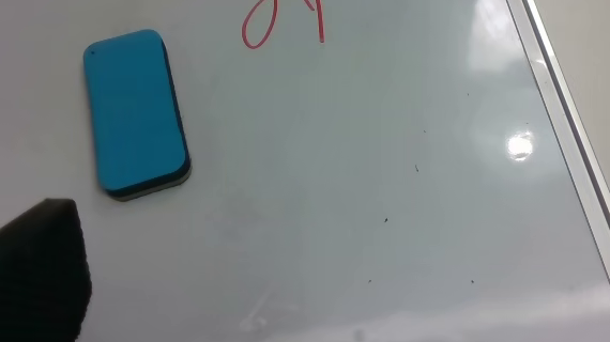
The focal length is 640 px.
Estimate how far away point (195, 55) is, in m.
0.438
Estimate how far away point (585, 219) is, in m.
0.357
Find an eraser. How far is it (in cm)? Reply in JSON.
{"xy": [135, 112], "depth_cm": 39.8}
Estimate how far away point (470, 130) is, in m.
0.393
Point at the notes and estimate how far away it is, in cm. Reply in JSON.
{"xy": [281, 8], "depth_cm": 45.8}
